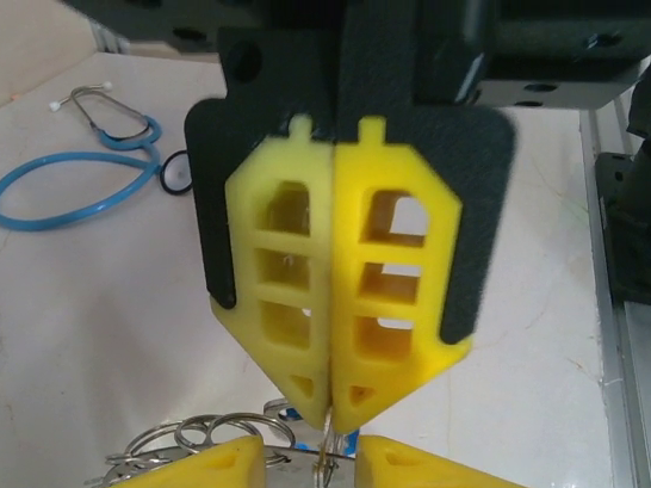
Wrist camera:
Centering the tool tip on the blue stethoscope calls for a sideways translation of 13.1 cm left.
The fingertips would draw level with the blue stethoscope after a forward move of 39.2 cm.
